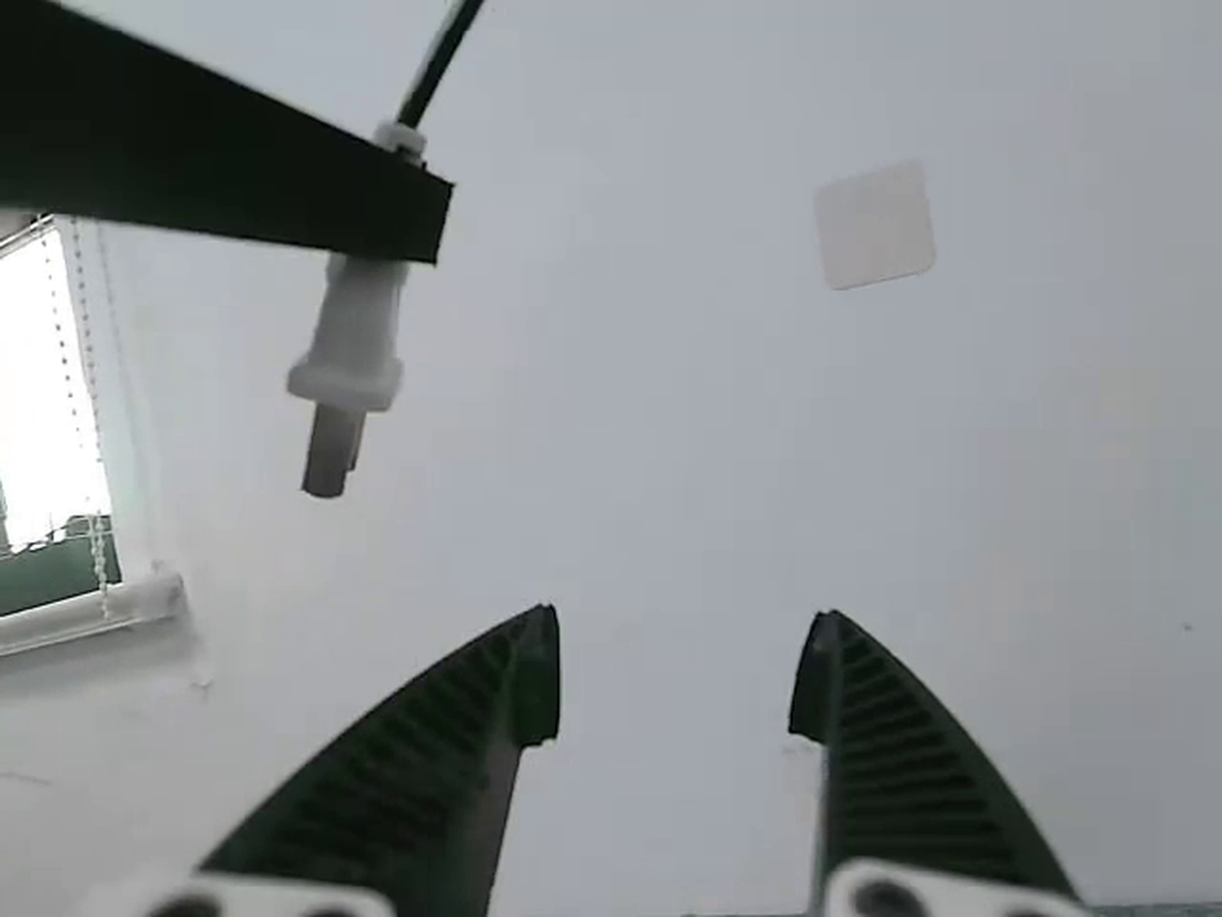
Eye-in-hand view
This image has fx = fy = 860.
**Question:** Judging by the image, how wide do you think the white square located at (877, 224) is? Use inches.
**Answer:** Approx. 2.1 inches

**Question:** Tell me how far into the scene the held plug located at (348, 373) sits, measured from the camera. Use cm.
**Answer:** Approx. 11.3 centimetres

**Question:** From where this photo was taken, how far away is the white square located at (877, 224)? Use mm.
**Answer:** Approx. 431 millimetres

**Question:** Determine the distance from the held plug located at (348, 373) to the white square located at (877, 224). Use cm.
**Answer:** Approx. 37.1 centimetres

